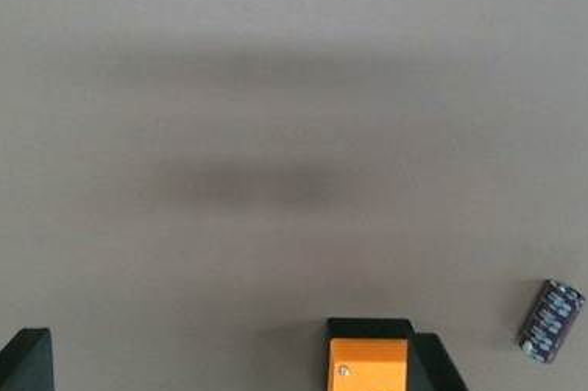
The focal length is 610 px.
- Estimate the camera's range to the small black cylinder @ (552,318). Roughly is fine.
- The distance between the lens and the small black cylinder @ (552,318) is 48 cm.
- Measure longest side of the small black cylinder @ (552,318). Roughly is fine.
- Based on the photo, the length of the small black cylinder @ (552,318) is estimated at 7 cm.
